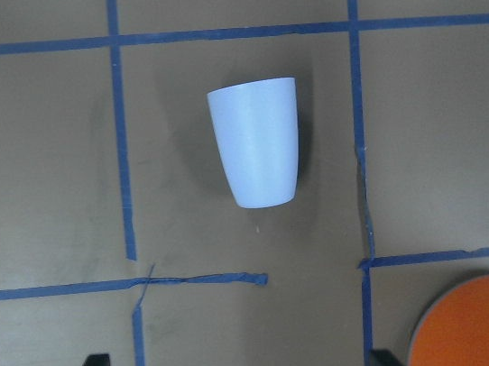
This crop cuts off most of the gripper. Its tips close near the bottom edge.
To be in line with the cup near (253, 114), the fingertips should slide 2.8 centimetres right.
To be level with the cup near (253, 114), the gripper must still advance 20.2 centimetres.
